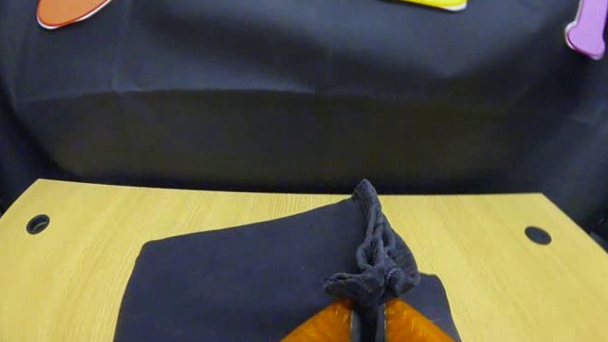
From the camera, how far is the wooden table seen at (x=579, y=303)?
0.24 m.
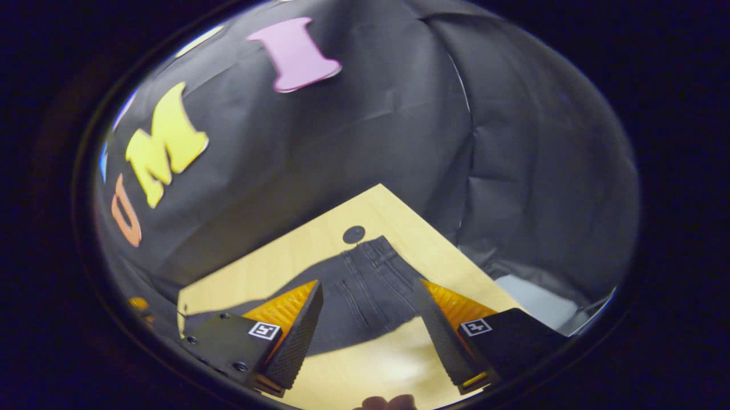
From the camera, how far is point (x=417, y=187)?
0.61 m.
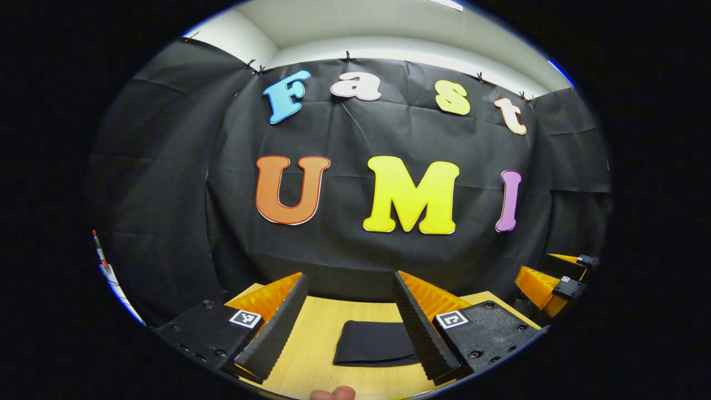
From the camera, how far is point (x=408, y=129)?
0.63 m.
